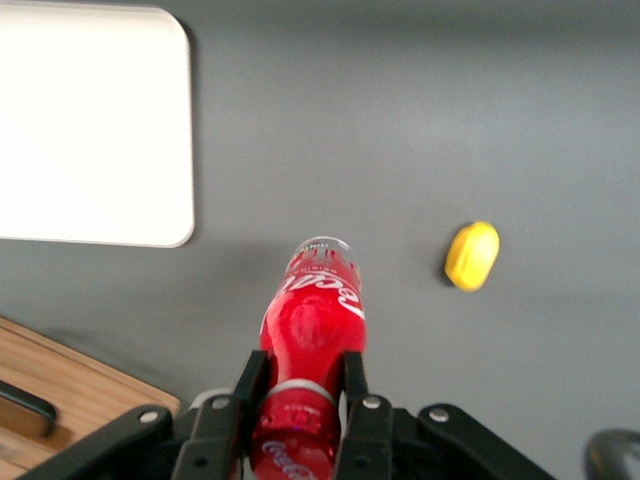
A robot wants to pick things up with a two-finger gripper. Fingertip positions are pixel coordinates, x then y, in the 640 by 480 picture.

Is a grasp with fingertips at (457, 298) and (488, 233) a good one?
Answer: No

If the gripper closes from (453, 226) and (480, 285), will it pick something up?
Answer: Yes

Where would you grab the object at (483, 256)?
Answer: [[434, 245], [498, 265]]

